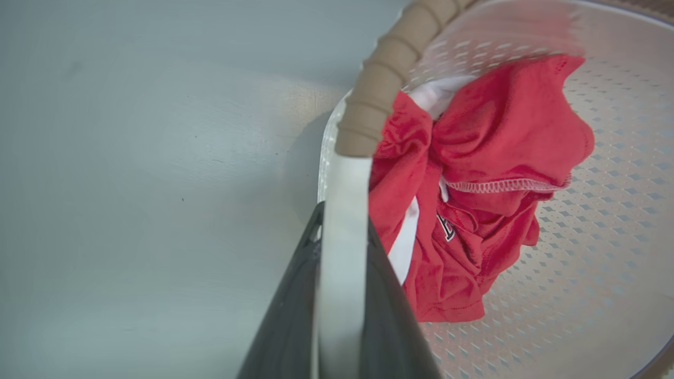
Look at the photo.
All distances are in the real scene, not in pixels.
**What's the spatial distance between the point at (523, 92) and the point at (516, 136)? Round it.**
About 0.03 m.

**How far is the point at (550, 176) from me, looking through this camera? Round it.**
About 0.14 m.

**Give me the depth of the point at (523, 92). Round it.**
About 0.14 m.

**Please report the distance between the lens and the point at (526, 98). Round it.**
About 0.14 m.

